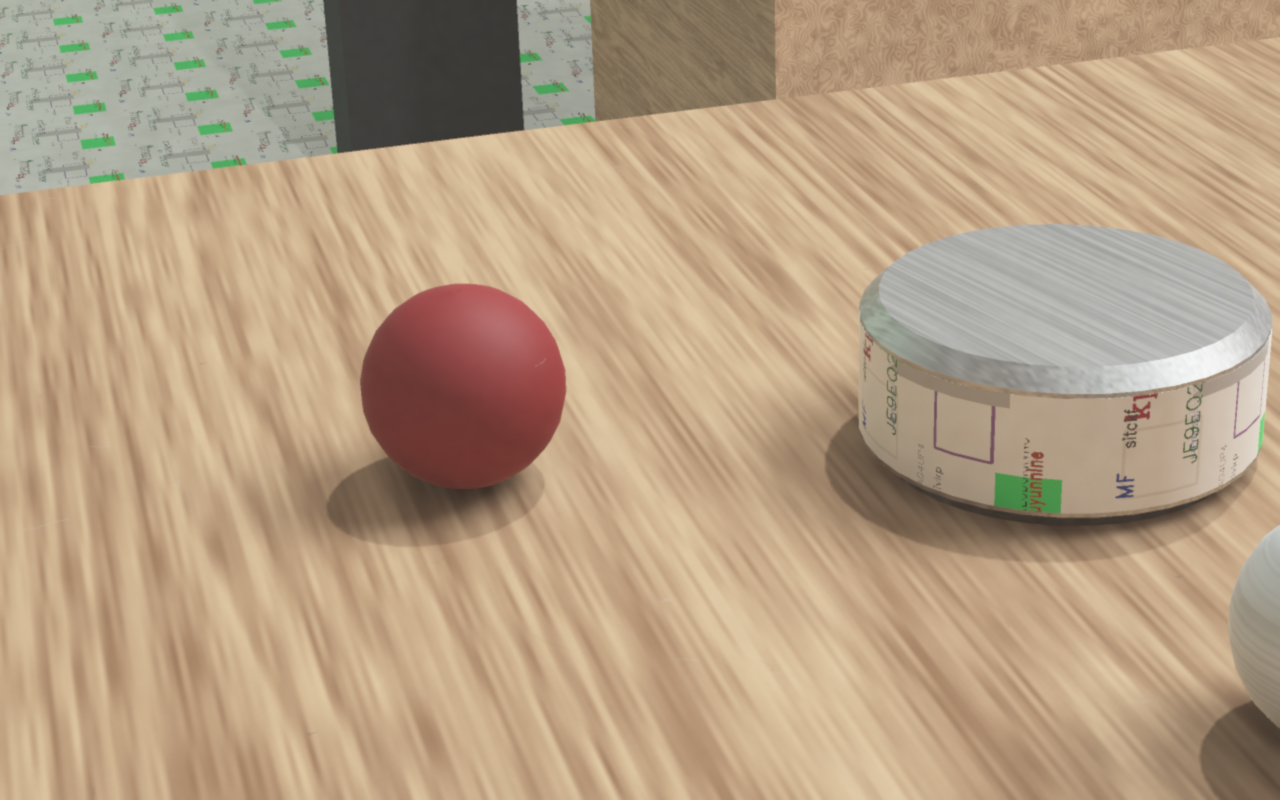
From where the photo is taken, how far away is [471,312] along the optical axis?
0.480 meters

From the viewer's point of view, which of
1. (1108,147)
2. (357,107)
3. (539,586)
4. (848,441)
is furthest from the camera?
(357,107)

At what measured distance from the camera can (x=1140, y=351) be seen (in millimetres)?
467

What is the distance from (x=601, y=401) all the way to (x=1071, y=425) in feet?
0.390

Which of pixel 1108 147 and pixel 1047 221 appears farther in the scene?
pixel 1108 147

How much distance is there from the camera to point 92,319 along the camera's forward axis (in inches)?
23.23

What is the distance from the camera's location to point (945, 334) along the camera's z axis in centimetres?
47.7

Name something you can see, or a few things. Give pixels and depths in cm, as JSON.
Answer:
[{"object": "ball", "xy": [463, 386], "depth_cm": 47.4}]

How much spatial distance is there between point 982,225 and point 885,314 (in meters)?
0.147

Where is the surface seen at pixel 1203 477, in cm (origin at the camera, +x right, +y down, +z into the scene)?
(11.2, 1.5, 47.4)

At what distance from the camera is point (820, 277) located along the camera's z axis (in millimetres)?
599

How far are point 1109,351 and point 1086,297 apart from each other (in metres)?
0.027

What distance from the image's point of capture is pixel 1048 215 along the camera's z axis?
63.2cm

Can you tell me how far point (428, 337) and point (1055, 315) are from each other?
127mm

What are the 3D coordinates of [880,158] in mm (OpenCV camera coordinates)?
(69, -69, 677)

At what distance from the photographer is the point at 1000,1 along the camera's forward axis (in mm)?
2009

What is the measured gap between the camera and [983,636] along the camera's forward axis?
439 millimetres

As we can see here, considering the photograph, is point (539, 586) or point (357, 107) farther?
point (357, 107)
